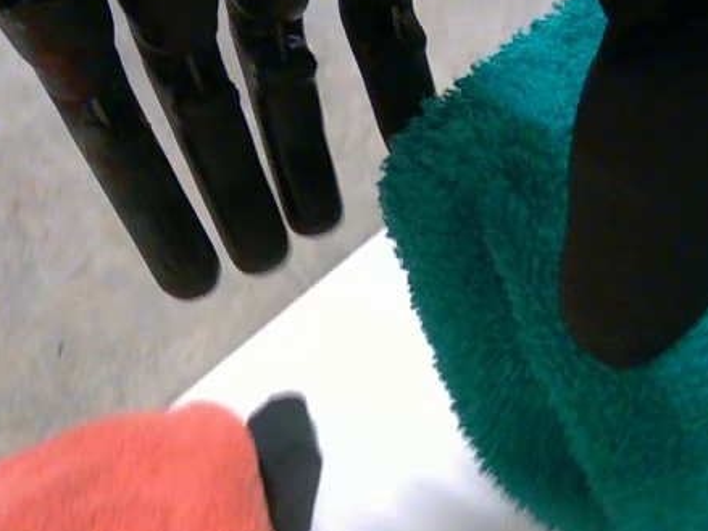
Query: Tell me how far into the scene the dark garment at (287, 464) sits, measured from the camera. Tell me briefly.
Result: The depth is 31.0 cm.
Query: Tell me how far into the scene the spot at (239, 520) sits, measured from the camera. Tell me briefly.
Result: The depth is 24.5 cm.
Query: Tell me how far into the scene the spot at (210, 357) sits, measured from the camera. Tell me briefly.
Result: The depth is 59.3 cm.
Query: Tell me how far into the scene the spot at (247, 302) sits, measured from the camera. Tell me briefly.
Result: The depth is 60.7 cm.
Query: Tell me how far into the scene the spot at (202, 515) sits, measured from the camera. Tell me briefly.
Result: The depth is 25.1 cm.
